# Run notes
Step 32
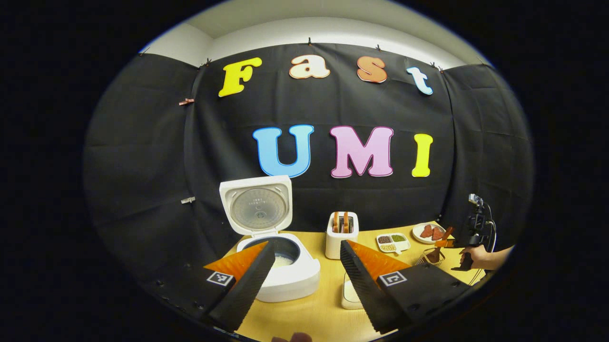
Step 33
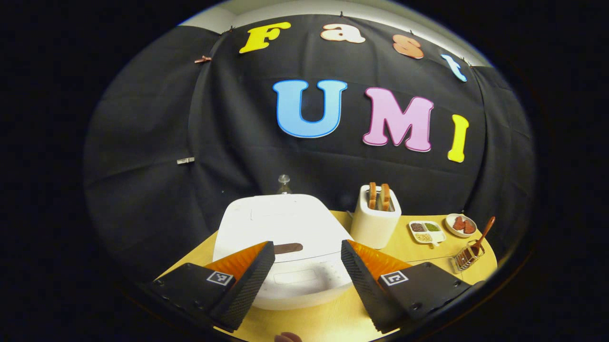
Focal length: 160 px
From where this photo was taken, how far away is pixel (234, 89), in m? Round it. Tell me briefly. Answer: Depth: 0.57 m.
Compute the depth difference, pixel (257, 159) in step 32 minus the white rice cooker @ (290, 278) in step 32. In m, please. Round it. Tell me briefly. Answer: 0.48 m, approximately.
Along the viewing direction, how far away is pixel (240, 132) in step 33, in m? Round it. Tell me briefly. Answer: 0.63 m, roughly.
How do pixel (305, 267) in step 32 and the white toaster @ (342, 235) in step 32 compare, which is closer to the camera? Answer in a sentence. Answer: That would be pixel (305, 267) in step 32.
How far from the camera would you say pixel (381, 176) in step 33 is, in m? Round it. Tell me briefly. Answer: 0.61 m from the camera.
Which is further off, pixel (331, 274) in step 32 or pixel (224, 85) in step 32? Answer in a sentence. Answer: Pixel (224, 85) in step 32 sits farther back.
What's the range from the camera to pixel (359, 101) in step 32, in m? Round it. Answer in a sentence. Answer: That's 0.69 m.
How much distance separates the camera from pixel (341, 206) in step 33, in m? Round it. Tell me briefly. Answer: 0.70 m from the camera.
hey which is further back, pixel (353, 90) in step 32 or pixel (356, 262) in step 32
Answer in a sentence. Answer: That would be pixel (353, 90) in step 32.
